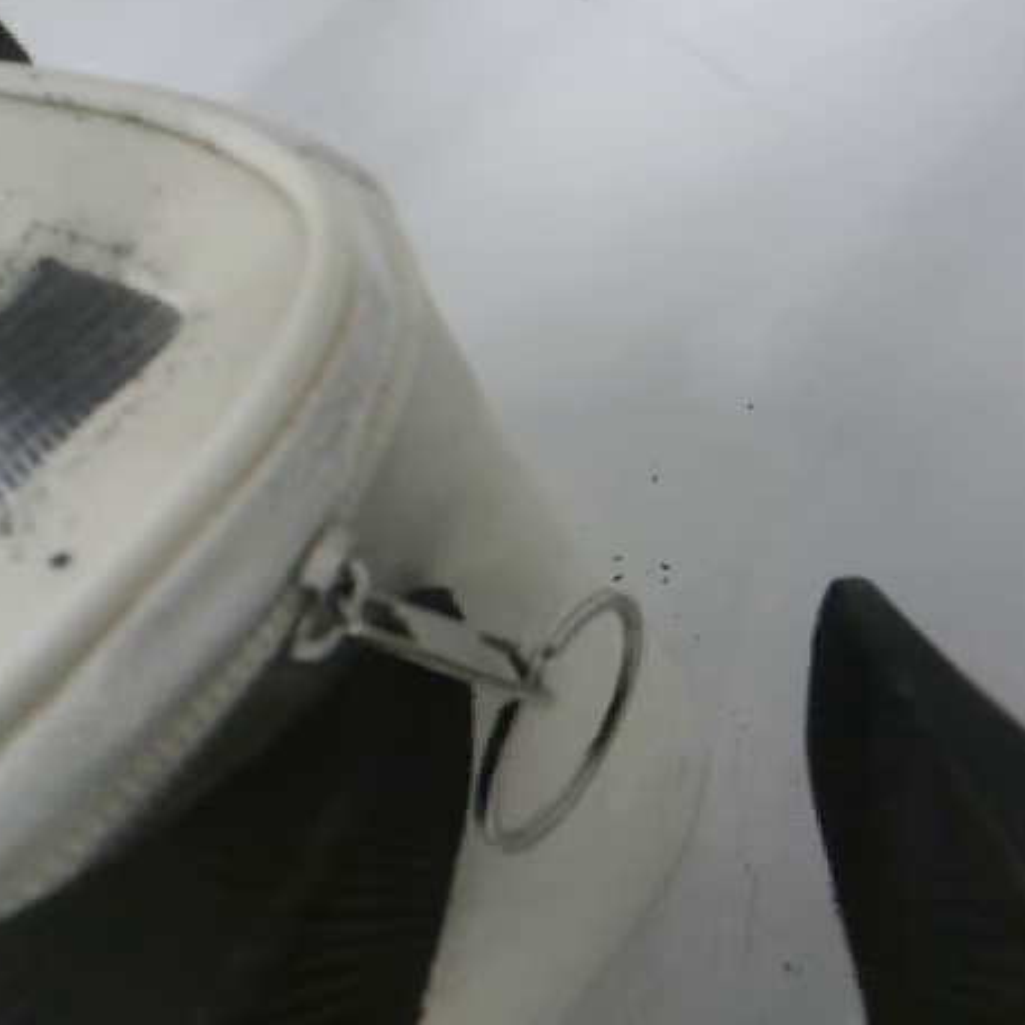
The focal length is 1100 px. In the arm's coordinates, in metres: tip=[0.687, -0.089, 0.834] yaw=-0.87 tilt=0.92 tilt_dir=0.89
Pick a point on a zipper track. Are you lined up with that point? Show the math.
Zipper track: at (185, 718)
Where the gripper would land, going straight down: (756, 808)
Offset right in the image ≈ -0.025 m
Offset up in the image ≈ -0.012 m (measured in the arm's xy plane; from this camera angle, the point appears above the landing spot)
Image right, in the arm's axes = (cos(yaw), sin(yaw)) = (cos(-0.87), sin(-0.87)) = (0.645, -0.764)
Image up, in the arm's axes = (-sin(yaw), cos(yaw)) = (0.764, 0.645)
Move = offset right × image right + offset up × image up = -0.025 × (0.645, -0.764) + (-0.012) × (0.764, 0.645) = (-0.025, 0.011) m
New position = tip + move = (0.687, -0.089) + (-0.025, 0.011) = (0.662, -0.078) m
Distance to move = √((-0.025)² + 0.011²) = 0.027 m
Lined up (within 0.02 m)? 0.027 ≥ 0.02, so no
